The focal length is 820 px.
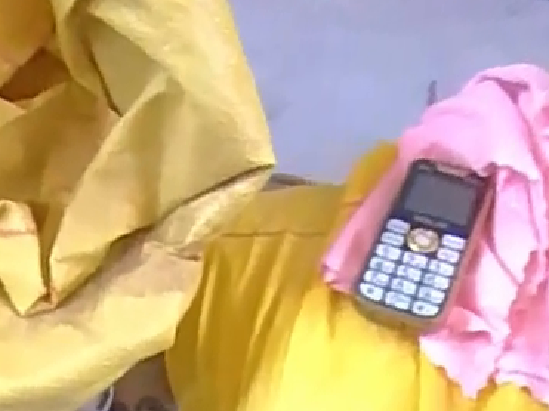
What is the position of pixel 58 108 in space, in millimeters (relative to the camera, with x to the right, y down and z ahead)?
(-128, -58, 499)

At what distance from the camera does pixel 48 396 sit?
0.417m

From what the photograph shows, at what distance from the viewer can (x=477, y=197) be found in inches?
21.48

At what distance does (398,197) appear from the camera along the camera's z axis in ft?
1.787

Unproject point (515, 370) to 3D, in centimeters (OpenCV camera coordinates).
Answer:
(14.2, 9.8, 47.9)

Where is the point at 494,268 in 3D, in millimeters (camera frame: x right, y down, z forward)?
(140, 40, 515)

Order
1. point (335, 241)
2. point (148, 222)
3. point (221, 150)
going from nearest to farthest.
point (221, 150), point (148, 222), point (335, 241)

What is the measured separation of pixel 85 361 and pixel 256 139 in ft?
0.462

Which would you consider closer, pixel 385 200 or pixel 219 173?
pixel 219 173

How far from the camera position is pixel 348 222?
55.3cm

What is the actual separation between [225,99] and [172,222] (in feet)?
0.333

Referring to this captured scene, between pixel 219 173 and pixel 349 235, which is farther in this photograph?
pixel 349 235

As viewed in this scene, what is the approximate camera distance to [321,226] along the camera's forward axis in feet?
1.844

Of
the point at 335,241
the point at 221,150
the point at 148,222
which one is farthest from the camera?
the point at 335,241

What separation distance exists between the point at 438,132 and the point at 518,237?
0.105 metres

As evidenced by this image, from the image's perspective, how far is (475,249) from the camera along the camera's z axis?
518 mm

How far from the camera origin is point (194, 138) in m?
0.440

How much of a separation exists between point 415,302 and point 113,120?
207mm

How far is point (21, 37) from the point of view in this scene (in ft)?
1.546

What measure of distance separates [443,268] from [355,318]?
0.063m

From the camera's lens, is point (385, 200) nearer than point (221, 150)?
No

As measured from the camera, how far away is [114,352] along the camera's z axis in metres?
0.428

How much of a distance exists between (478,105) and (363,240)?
143 millimetres
